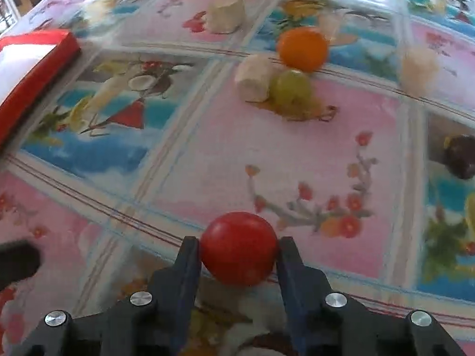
Which of the small red tomato located at x=239, y=255 or the dark round fruit located at x=464, y=150 survives longer if the picture is cropped upward from its bottom? Answer in JSON.
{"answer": "the dark round fruit"}
Would swinging the camera left bring the tray located at x=17, y=95 closer to the middle of the image? Answer in JSON.
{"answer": "yes"}
If a plate must go to the left of both the dark round fruit located at x=464, y=150 and the green fruit located at x=289, y=86 in the image, which one must it go beside, the dark round fruit located at x=464, y=150 or the green fruit located at x=289, y=86? Answer in JSON.
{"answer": "the green fruit"}
